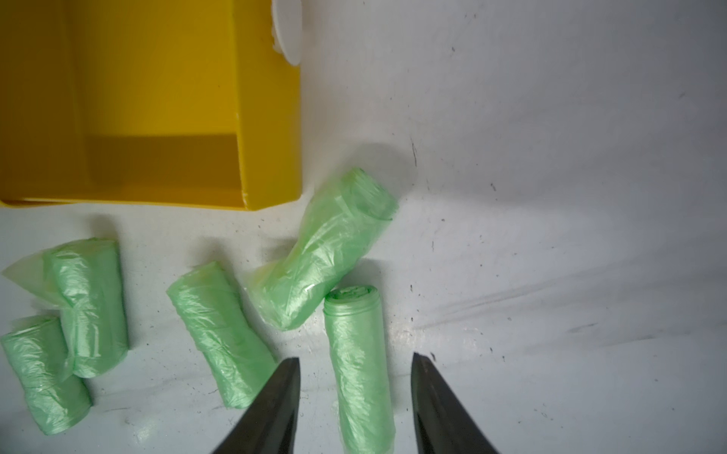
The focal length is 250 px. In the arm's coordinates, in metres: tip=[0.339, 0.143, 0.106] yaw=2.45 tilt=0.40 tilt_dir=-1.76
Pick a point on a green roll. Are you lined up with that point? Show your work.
Green roll: at (352, 306)
Going straight down, the gripper lands at: (379, 297)
Gap right in the image ≈ -0.016 m
Gap up in the image ≈ -0.003 m
Image right, in the arm's axes = (cos(yaw), sin(yaw)) = (cos(2.45), sin(2.45)) = (-0.770, 0.638)
Image up, in the arm's axes = (-sin(yaw), cos(yaw)) = (-0.638, -0.770)
Move = gap right × image right + gap up × image up = -0.016 × (-0.770, 0.638) + (-0.003) × (-0.638, -0.770) = (0.014, -0.008) m
Goal = tip + move = (0.339, 0.143) + (0.014, -0.008) = (0.353, 0.135) m
Length of the move = √(0.014² + (-0.008)²) = 0.016 m
Lined up (within 0.02 m)? 0.016 < 0.02, so yes
